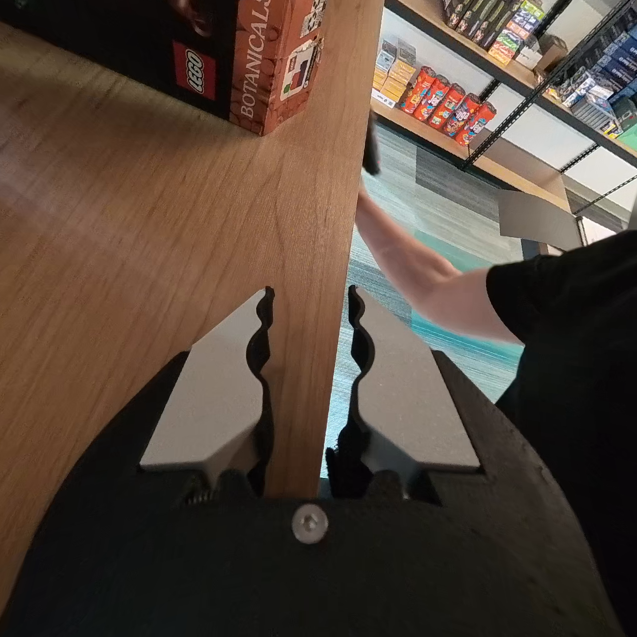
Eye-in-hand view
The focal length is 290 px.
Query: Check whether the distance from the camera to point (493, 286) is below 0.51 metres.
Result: yes
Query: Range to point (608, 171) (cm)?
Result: 304.5
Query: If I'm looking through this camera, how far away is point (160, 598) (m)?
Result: 0.041
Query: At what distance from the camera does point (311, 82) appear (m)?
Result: 0.222
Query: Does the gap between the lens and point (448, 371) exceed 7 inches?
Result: no
